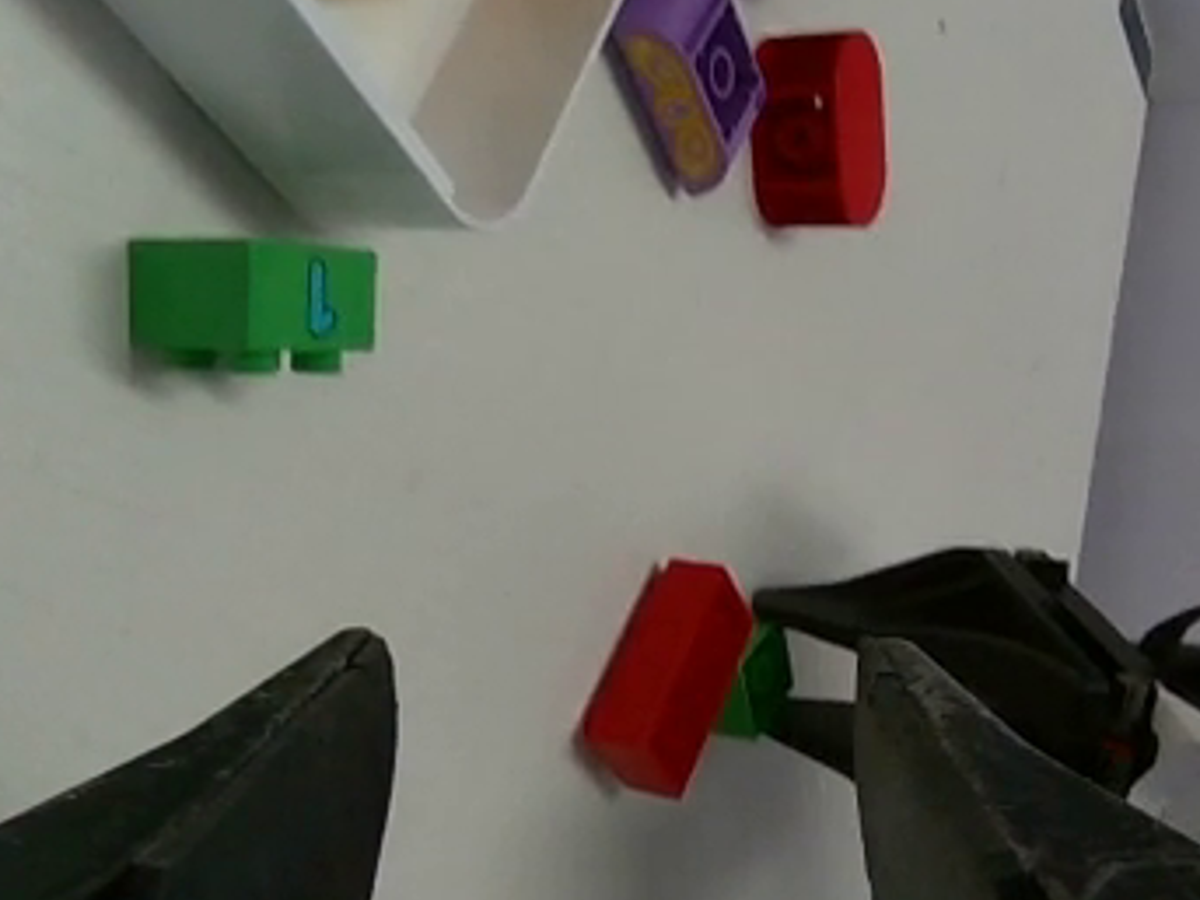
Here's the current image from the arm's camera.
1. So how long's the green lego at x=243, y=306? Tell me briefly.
Best guess, 43mm.
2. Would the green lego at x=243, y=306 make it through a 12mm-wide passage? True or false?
False.
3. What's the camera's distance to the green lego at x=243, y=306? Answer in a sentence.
It's about 235mm away.
